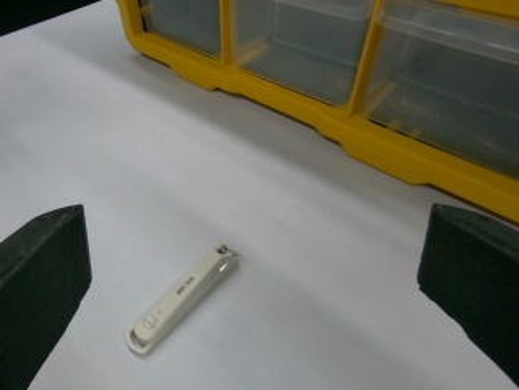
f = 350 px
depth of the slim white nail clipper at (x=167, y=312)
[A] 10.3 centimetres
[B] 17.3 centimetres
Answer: B
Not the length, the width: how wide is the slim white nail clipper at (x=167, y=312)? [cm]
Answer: 1.4 centimetres
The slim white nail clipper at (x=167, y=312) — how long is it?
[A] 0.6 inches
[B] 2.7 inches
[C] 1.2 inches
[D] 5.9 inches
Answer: B
